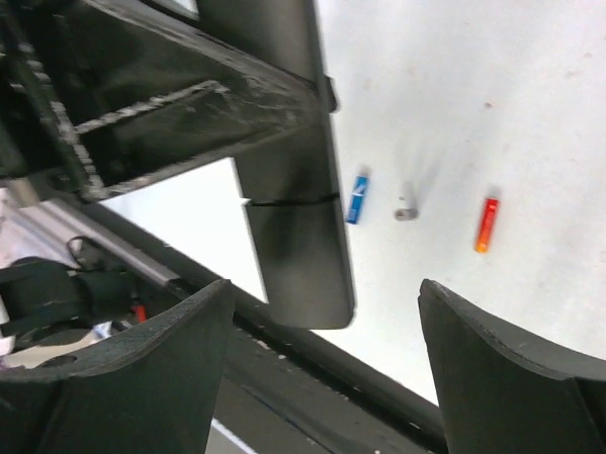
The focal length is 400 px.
How far do I need to slide sideways to line up with the orange-red cylindrical battery at (491, 204)? (Unit: cm)
13 centimeters right
How much space is there between your fingertips and the dark blue battery at (360, 186)? (Unit: cm)
roughly 22 centimeters
What's the forward offset of the orange-red cylindrical battery at (491, 204) from the fingertips along the tool axis? (Unit: cm)
roughly 14 centimeters
